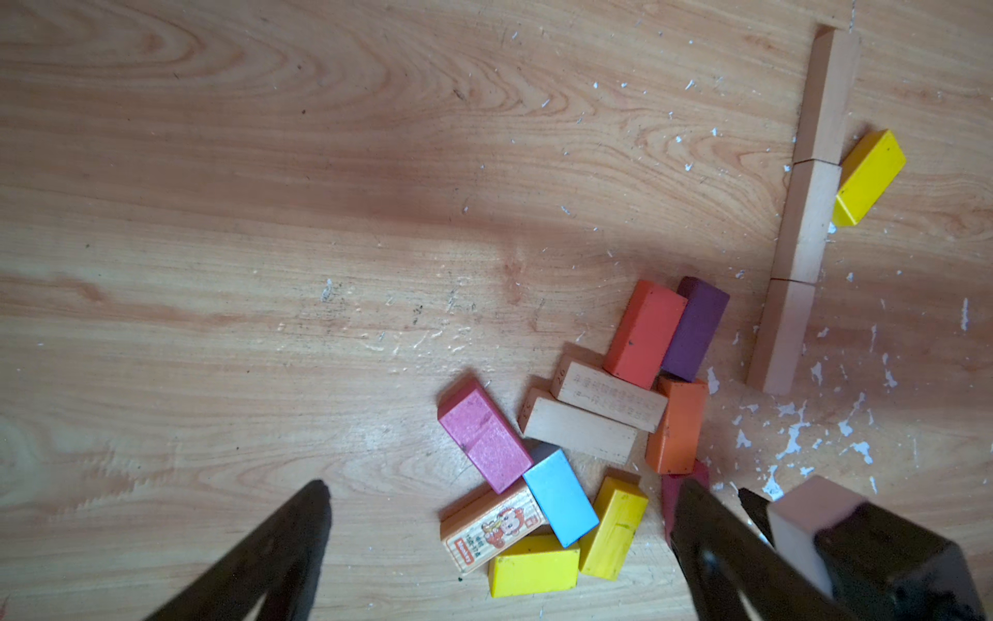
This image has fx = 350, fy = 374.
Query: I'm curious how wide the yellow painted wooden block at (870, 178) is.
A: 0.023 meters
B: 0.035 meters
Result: B
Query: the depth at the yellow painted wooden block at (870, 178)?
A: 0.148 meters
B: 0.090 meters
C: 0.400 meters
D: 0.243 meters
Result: D
